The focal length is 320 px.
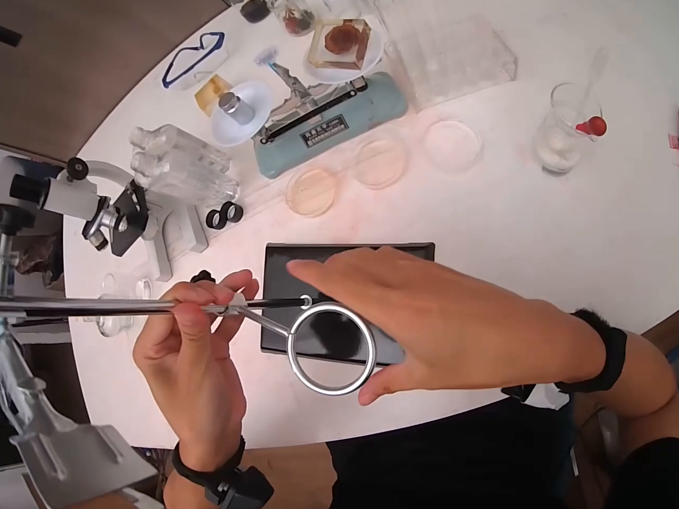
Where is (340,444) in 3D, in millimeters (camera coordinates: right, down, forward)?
(3, 341, 507)

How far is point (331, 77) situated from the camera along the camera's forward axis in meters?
0.27

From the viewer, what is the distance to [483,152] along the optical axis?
30.8 cm

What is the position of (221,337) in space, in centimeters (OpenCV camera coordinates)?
(-9.6, 6.7, 24.4)

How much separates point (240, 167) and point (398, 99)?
0.739 feet

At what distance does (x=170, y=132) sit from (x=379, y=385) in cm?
34.3

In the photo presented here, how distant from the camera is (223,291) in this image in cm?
18.7

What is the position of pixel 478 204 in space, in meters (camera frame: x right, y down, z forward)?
(0.141, -0.051, 0.305)

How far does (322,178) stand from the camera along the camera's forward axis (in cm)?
36.7

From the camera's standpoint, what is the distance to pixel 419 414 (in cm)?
30.9

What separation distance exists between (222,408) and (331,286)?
4.30 inches

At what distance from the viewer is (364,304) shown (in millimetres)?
174

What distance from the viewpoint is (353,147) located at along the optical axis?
0.36m

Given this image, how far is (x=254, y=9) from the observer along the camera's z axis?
44.1cm

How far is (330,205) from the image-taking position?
36.2 cm
